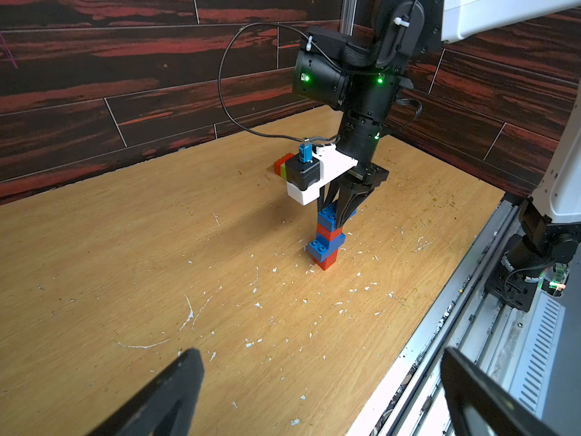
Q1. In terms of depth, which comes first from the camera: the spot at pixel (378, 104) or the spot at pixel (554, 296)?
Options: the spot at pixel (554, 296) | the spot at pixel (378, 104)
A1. the spot at pixel (378, 104)

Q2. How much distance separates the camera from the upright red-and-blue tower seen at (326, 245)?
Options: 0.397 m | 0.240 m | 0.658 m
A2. 0.397 m

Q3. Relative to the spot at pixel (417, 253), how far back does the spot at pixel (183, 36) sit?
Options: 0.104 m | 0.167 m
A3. 0.104 m

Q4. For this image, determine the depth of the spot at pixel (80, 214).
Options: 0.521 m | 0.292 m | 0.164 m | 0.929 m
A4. 0.521 m

